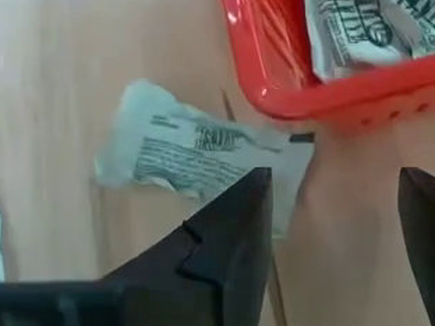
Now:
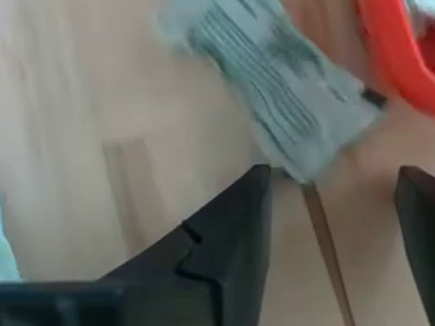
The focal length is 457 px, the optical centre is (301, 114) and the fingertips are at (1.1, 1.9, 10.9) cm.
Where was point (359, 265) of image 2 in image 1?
[307, 320]
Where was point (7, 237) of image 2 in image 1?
[1, 252]
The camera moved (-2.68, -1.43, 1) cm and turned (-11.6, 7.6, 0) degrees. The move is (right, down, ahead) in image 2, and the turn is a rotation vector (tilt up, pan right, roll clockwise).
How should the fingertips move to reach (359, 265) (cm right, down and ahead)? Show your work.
In image 1: (307, 320)
Lens distortion: small
Without the rotation = (307, 320) rotated by (11.6, -7.6, 0) degrees = (248, 218)
Shift in x = 248 - 359 = -111 px
Pixels from centre = 248 - 301 = -53 px
Depth = (focal length * move right - pixels from centre * move ahead) / shift = (457 * (-2.68) - (-53) * 1) / (-111) = (-1224.76 - (-53)) / (-111) = -1171.76 / (-111) = 10.6 cm
Right of the camera = (x - centre x) * depth / focal length = (359 - 301) * 10.6 / 457 = 1.3 cm
Down from the camera = (y - centre y) * depth / focal length = (265 - 114) * 10.6 / 457 = 3.5 cm
Offset = (right, down, depth) - fingertips = (1.3, 3.5, 10.6) - (1.1, 1.9, 10.9) = (0.2, 1.6, -0.3) cm
Between the fingers? maybe
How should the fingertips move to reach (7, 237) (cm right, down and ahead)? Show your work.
In image 1: (1, 252)
Lens distortion: small
Without the rotation = (1, 252) rotated by (11.6, -7.6, 0) degrees = (-79, 164)
Shift in x = -79 - 7 = -86 px
Pixels from centre = -79 - 301 = -380 px
Depth = (focal length * move right - pixels from centre * move ahead) / shift = (457 * (-2.68) - (-380) * 1) / (-86) = (-1224.76 - (-380)) / (-86) = -844.76 / (-86) = 9.8 cm
Right of the camera = (x - centre x) * depth / focal length = (7 - 301) * 9.8 / 457 = -6.3 cm
Down from the camera = (y - centre y) * depth / focal length = (237 - 114) * 9.8 / 457 = 2.6 cm
Offset = (right, down, depth) - fingertips = (-6.3, 2.6, 9.8) - (1.1, 1.9, 10.9) = (-7.4, 0.7, -1.1) cm
Between the fingers? no
